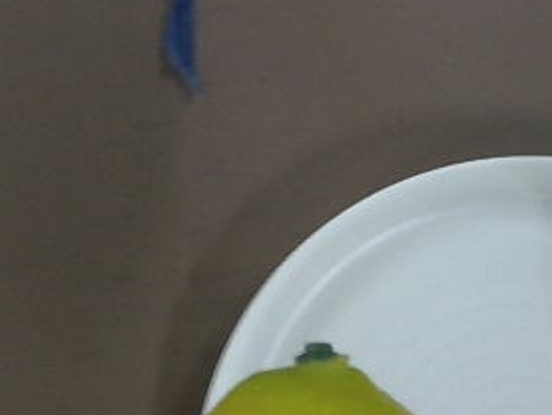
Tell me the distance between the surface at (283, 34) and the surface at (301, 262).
7.1 centimetres
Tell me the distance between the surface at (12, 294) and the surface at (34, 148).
4.5 centimetres
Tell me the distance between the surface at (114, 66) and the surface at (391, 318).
11.5 centimetres
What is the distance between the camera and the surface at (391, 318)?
28.6 centimetres
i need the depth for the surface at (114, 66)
28.7 centimetres
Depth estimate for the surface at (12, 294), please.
28.6 centimetres
